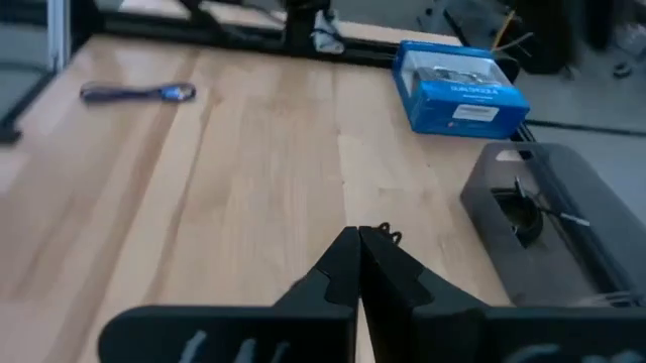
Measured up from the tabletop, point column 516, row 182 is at 1.3 inches.
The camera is 12.4 inches above the tabletop.
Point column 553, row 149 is 2.7 inches above the tabletop.
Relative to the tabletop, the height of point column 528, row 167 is 1.7 inches.
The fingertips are 8.8 inches off the tabletop.
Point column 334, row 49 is 0.9 inches above the tabletop.
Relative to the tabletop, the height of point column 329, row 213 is 0.0 inches.
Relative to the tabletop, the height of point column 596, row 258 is 0.8 inches.
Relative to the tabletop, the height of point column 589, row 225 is 1.5 inches.
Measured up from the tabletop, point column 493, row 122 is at 1.4 inches.
